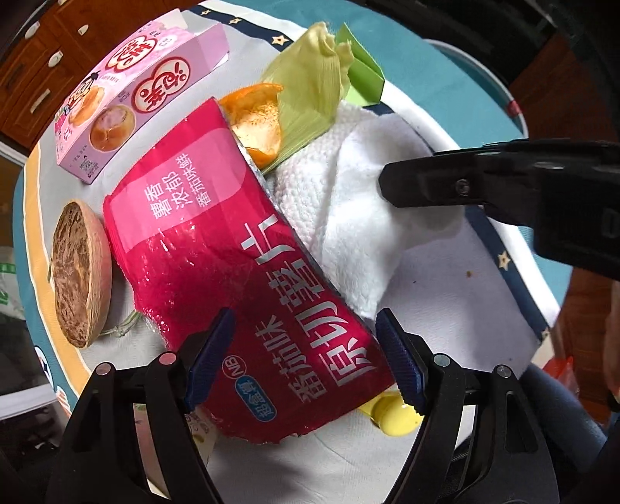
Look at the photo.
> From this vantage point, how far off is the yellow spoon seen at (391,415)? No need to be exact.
11 cm
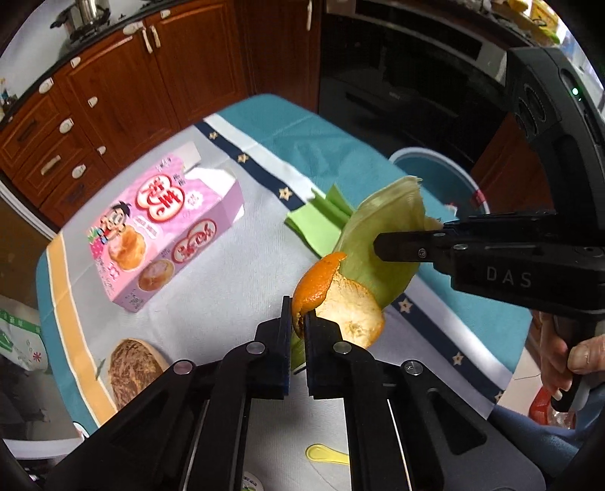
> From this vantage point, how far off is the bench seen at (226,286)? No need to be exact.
22 cm
